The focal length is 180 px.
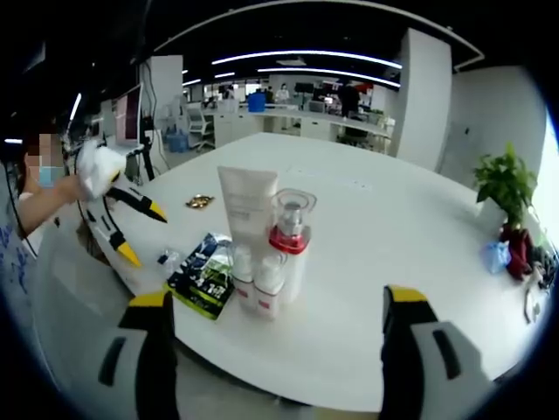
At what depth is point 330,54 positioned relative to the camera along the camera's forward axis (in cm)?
362.6

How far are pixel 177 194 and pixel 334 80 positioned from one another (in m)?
5.740

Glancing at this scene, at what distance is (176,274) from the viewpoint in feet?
0.874

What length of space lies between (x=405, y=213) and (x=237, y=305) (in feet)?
1.620

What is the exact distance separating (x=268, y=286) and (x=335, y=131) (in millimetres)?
2881

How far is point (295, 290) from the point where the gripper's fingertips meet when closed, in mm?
110

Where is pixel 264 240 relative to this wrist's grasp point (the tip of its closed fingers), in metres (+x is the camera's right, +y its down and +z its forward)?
(-0.025, -0.024, 0.056)

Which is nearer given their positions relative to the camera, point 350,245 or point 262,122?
point 350,245

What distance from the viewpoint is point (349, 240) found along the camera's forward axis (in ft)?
1.162

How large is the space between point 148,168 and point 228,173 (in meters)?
0.810

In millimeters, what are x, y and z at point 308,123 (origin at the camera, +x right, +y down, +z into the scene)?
(417, -1141, 2251)

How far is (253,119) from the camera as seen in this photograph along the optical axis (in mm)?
2629

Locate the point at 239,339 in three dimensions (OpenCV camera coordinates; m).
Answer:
(-0.049, 0.169, 0.192)

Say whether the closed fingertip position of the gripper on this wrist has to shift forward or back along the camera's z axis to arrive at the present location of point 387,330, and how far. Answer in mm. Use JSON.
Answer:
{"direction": "back", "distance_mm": 64}

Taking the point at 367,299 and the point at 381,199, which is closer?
the point at 367,299

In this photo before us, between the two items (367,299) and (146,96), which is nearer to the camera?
(367,299)

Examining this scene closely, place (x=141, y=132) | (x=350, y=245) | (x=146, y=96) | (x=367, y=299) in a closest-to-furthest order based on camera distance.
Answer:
(x=367, y=299)
(x=350, y=245)
(x=141, y=132)
(x=146, y=96)

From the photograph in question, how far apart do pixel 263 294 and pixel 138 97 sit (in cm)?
73.6

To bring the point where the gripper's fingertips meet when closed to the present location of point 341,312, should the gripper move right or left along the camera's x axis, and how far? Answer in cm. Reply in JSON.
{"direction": "right", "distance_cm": 8.1}

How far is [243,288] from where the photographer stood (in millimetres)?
192

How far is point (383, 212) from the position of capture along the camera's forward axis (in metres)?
0.442

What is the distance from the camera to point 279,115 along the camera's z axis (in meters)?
2.506

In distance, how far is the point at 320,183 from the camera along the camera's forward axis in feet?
1.850

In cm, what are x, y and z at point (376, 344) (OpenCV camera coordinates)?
(13.7, 18.7, 17.5)

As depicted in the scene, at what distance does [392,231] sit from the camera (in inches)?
14.78

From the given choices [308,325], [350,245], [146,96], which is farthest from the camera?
[146,96]

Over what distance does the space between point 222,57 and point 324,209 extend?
6010mm
